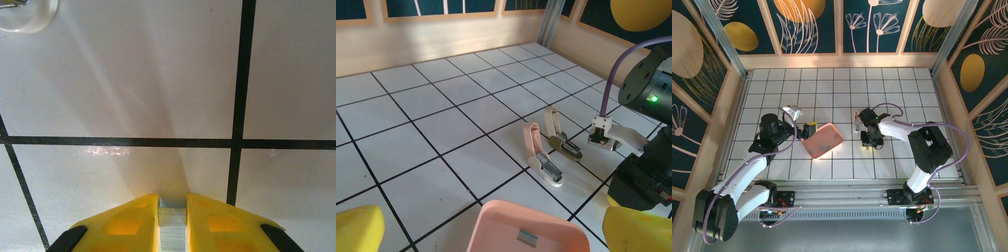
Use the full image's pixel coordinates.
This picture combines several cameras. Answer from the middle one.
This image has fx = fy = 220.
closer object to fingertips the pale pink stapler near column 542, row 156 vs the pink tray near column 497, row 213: pink tray
